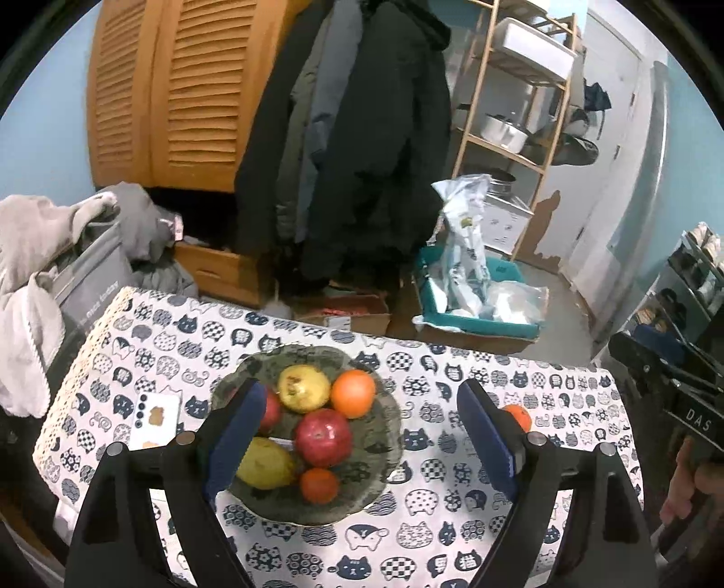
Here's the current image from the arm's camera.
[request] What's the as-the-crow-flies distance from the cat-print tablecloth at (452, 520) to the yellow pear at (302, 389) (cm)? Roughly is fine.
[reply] 26 cm
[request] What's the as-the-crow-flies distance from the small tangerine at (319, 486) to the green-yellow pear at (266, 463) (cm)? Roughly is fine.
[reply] 6 cm
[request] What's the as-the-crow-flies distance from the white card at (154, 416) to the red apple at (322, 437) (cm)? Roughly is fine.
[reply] 25 cm
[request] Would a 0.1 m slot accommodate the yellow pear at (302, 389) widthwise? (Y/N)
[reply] Y
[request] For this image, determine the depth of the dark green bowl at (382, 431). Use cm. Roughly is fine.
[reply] 35 cm
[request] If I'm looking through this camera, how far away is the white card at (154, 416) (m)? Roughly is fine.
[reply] 0.29 m
